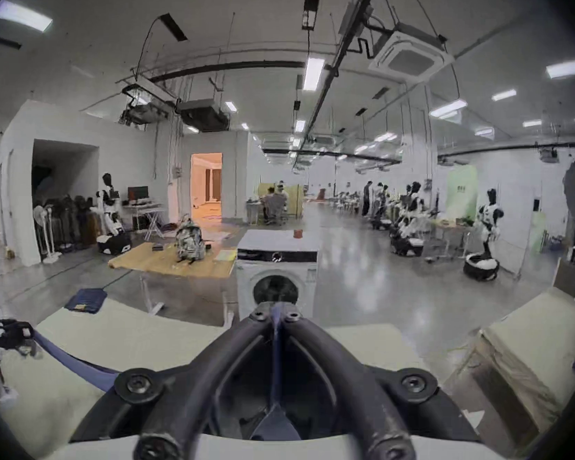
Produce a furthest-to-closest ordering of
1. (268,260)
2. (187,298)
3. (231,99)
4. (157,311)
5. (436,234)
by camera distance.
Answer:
(231,99), (436,234), (187,298), (157,311), (268,260)

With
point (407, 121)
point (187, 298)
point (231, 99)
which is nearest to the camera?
point (187, 298)

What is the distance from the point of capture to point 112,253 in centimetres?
275.0

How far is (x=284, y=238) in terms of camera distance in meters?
1.656

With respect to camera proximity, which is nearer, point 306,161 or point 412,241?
point 412,241

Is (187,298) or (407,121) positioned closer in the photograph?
(187,298)

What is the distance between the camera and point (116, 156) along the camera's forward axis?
12.031ft

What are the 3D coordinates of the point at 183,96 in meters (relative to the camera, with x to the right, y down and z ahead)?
(-3.316, -4.285, 4.736)

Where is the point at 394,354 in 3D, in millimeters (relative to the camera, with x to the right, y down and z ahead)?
(506, 582, 717)

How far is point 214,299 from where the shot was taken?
85.10 inches

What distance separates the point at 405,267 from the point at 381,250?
3.454 feet

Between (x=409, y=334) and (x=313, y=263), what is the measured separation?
1.322m

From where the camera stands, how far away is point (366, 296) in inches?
91.64

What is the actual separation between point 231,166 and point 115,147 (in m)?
3.665

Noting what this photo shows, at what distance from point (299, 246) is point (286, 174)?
703.0cm

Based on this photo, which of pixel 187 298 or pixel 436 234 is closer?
pixel 187 298

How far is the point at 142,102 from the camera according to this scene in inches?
143.67

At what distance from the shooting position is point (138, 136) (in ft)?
14.344

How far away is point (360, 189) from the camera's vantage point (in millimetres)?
7902

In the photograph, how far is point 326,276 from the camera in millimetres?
2928

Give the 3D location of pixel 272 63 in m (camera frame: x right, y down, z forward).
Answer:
(-0.240, -3.218, 2.902)

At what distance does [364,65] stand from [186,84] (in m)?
5.801

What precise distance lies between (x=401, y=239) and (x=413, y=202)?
2.646ft
